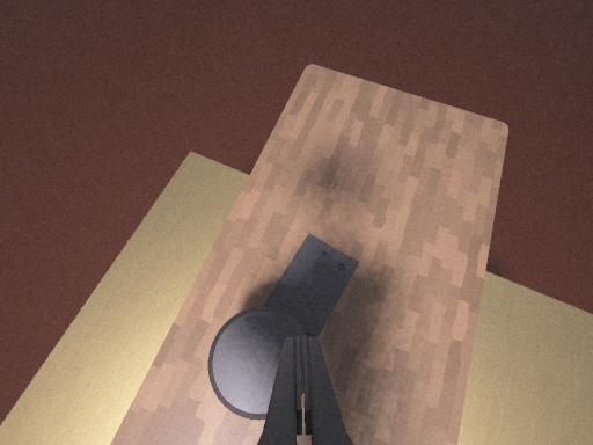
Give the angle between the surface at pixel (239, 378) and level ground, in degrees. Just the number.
0
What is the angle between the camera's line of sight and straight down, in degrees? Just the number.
24
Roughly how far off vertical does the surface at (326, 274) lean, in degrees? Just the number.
90
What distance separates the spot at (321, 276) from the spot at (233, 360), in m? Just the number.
0.15
